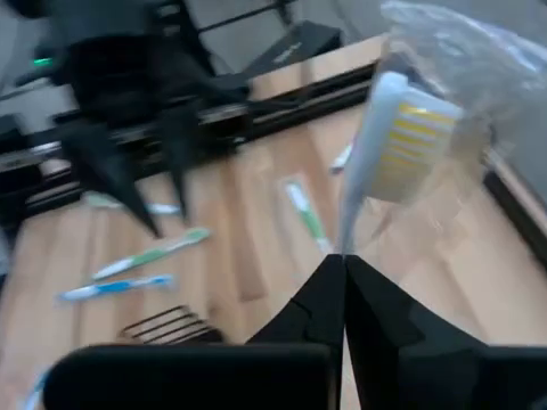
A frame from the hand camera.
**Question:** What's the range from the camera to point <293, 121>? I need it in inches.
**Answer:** 25.3 inches

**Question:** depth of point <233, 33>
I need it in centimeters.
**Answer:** 250.6 centimeters

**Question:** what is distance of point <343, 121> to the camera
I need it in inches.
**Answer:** 24.4 inches

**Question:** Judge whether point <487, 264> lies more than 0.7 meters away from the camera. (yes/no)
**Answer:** No

